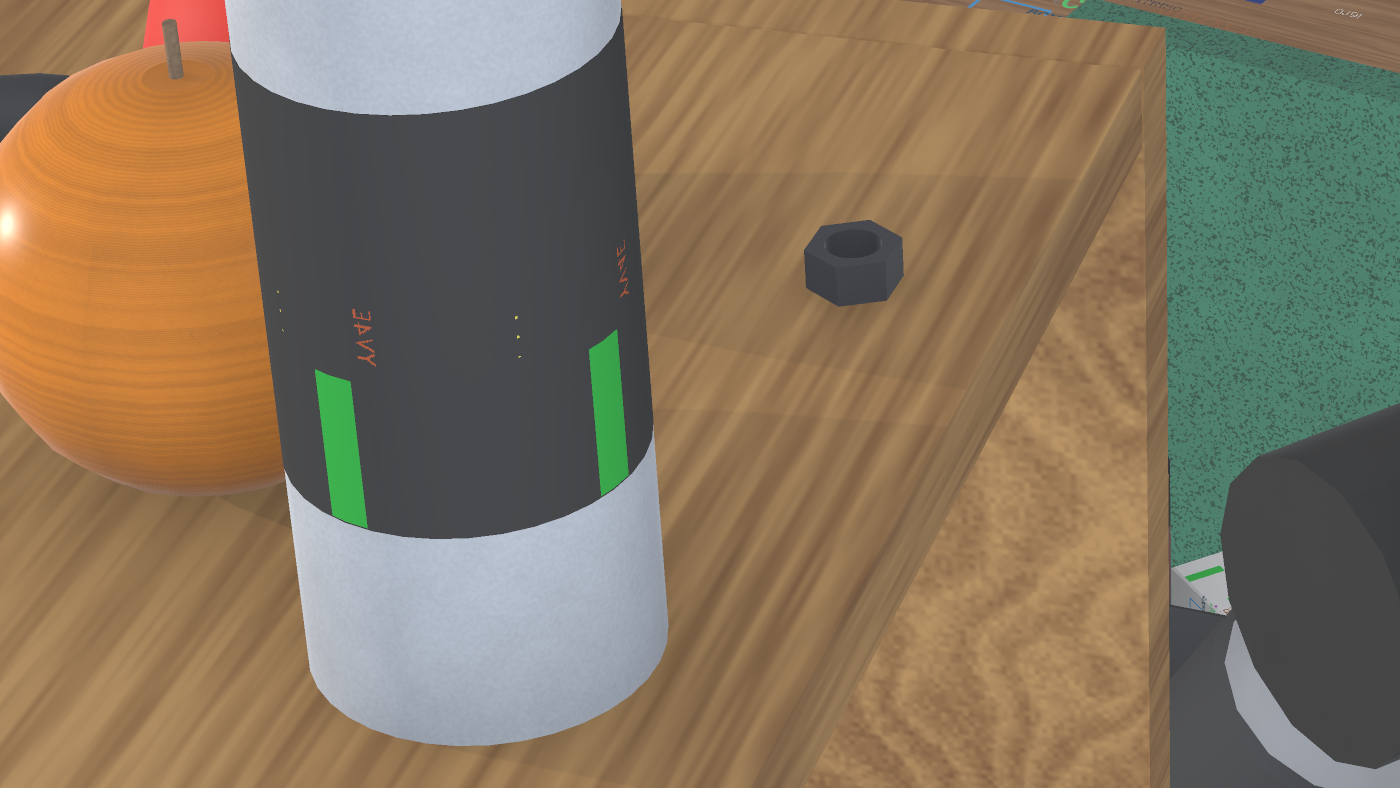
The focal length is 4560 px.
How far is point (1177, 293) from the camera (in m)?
1.694
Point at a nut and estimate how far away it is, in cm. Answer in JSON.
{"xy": [854, 263], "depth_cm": 83.8}
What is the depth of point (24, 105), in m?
0.902
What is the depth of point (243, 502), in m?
0.797
